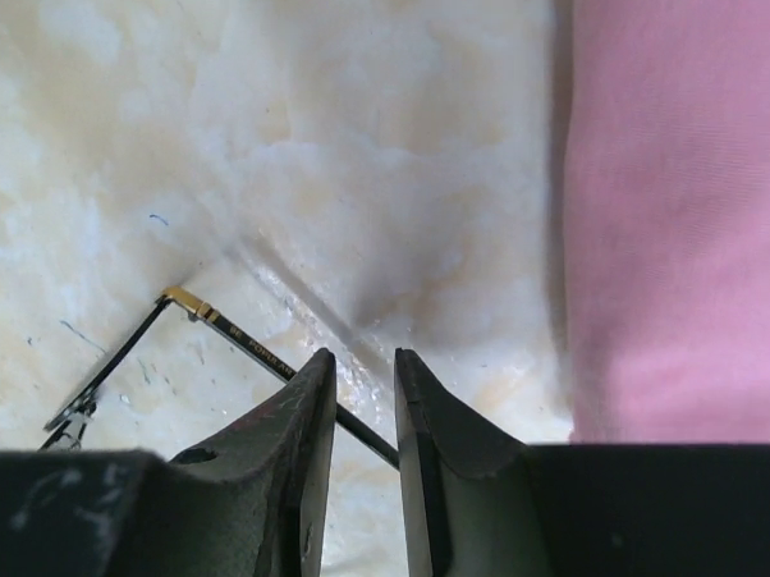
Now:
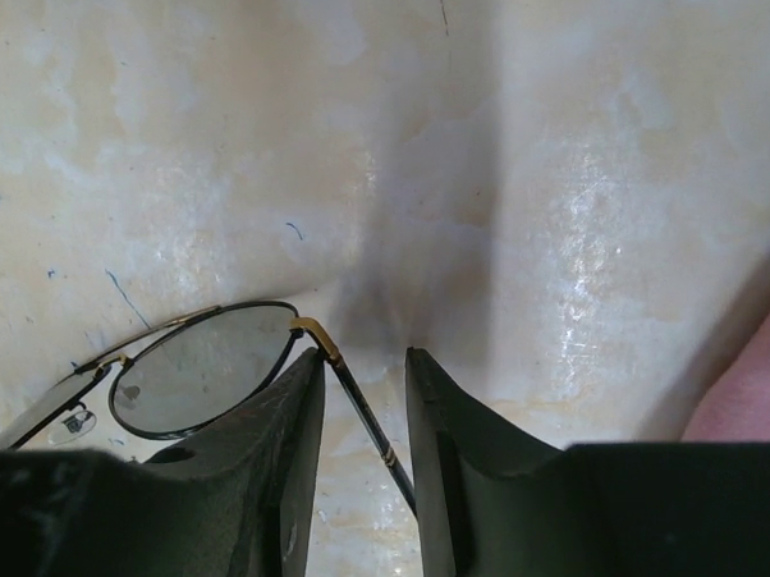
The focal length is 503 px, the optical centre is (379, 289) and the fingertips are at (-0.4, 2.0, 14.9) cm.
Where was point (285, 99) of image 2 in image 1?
[93, 112]
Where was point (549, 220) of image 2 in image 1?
[338, 101]
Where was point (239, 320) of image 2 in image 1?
[167, 319]
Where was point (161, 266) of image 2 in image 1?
[92, 299]
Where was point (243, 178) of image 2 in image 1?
[102, 195]
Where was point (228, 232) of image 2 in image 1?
[117, 246]
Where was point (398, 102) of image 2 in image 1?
[166, 67]
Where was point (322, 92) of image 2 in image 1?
[113, 91]
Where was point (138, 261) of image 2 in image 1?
[76, 303]
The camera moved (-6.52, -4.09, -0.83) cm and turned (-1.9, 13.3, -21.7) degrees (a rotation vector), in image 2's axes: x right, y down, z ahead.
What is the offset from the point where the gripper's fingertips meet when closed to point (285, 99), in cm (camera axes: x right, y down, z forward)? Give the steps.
Same point in image 1: (93, 112)
Lens distortion: small
With the camera's turn undone = (93, 112) rotated by (1.9, -13.3, 21.7) degrees = (21, -73)
Disparity in x = 21 - 285 = -264 px
Pixels from centre = 21 - 379 = -358 px
Depth = (focal length * move right - pixels from centre * move ahead) / disparity = (503 * (-6.52) - (-358) * (-0.83)) / (-264) = (-3279.56 - 297.14) / (-264) = -3576.7 / (-264) = 13.5 cm
Right of the camera = (x - centre x) * depth / focal length = (285 - 379) * 13.5 / 503 = -2.5 cm
Down from the camera = (y - centre y) * depth / focal length = (99 - 289) * 13.5 / 503 = -5.1 cm
From the fingertips = (right, down, depth) - fingertips = (-2.5, -5.1, 13.5) - (-0.4, 2.0, 14.9) = (-2.1, -7.1, -1.4) cm
If I closed now, would that point be between the fingertips? no
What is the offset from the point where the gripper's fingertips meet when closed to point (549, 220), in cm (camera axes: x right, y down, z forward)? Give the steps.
Same point in image 1: (338, 101)
Lens distortion: small
With the camera's turn undone = (338, 101) rotated by (1.9, -13.3, 21.7) degrees = (298, 52)
Disparity in x = 298 - 549 = -251 px
Pixels from centre = 298 - 379 = -81 px
Depth = (focal length * move right - pixels from centre * move ahead) / disparity = (503 * (-6.52) - (-81) * (-0.83)) / (-251) = (-3279.56 - 67.23) / (-251) = -3346.79 / (-251) = 13.3 cm
Right of the camera = (x - centre x) * depth / focal length = (549 - 379) * 13.3 / 503 = 4.5 cm
Down from the camera = (y - centre y) * depth / focal length = (220 - 289) * 13.3 / 503 = -1.8 cm
From the fingertips = (right, down, depth) - fingertips = (4.5, -1.8, 13.3) - (-0.4, 2.0, 14.9) = (4.9, -3.8, -1.6) cm
If I closed now, would that point be between the fingertips? no
